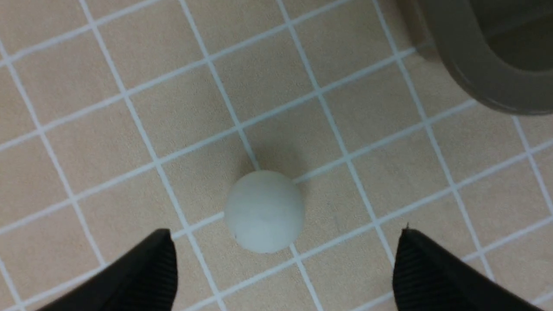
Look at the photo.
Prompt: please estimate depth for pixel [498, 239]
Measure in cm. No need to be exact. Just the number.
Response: 22

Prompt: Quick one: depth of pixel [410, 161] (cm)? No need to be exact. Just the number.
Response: 22

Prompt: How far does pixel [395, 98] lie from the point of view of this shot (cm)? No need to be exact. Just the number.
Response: 22

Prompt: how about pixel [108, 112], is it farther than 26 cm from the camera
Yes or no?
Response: No.

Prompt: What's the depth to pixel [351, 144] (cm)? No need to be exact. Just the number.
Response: 22

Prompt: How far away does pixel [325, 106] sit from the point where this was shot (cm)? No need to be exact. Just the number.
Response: 22

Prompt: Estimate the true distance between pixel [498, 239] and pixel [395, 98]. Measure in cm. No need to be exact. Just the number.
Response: 10

